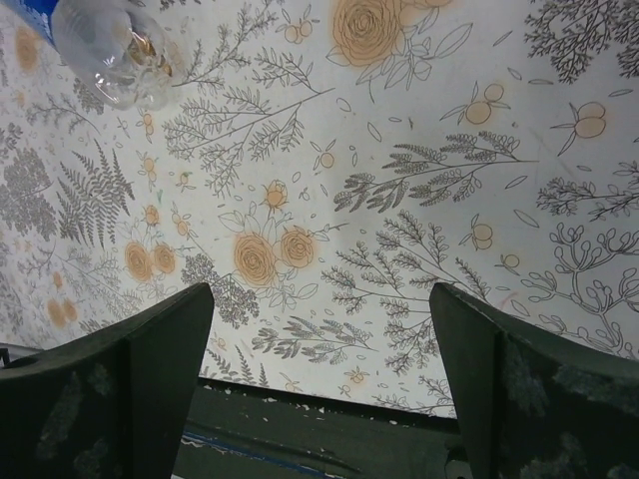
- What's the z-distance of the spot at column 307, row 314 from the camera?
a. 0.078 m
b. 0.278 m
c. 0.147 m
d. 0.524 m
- b
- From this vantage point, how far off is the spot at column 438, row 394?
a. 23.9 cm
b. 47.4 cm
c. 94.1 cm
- a
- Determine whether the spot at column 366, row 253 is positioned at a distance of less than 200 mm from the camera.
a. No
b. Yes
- a
